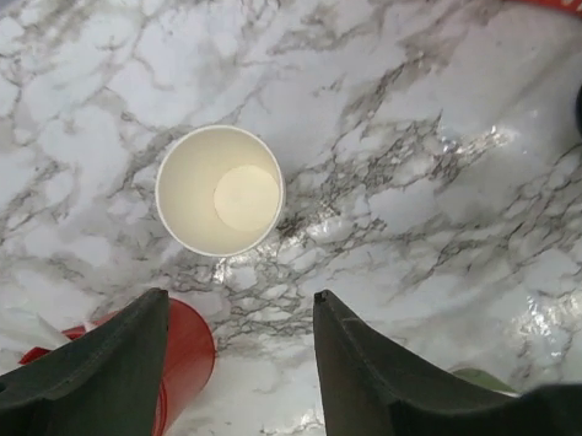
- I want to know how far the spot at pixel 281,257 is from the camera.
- 0.444 metres
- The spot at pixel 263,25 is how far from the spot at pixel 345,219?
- 0.195 metres
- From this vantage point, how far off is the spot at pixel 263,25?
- 0.450 metres
